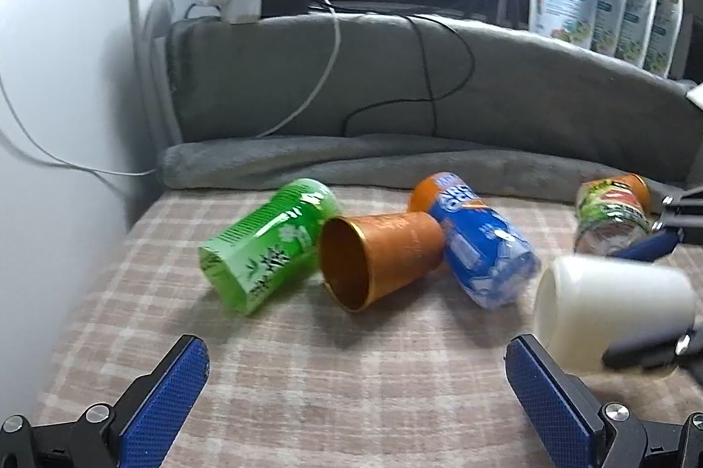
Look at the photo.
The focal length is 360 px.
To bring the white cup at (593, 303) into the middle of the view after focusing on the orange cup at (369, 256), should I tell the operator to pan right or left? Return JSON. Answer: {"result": "right"}
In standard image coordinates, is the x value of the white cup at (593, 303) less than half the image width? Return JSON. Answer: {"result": "no"}
